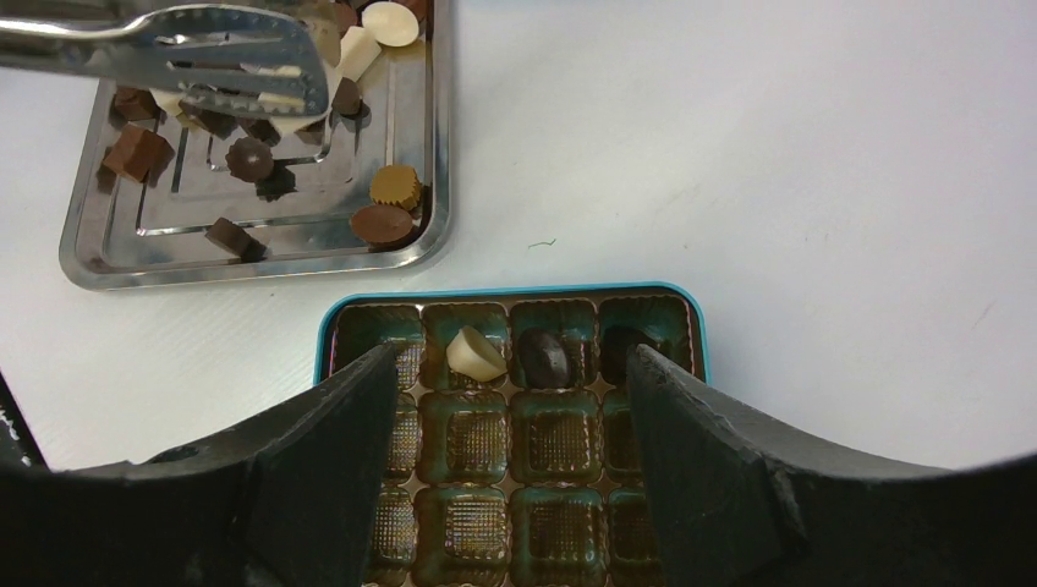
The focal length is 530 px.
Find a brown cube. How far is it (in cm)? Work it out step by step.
Location: (142, 149)
Edge pixels: (125, 176), (153, 133)
Apparent span = √((153 − 125)² + (176 − 133)²) = 51 px
True span ≈ 3.5 cm
Depth = focal length × true span / apparent span = 530 × 3.5 / 51 = 36.4 cm
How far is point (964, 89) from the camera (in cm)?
32.3
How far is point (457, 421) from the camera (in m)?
0.28
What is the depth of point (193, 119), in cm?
36.6
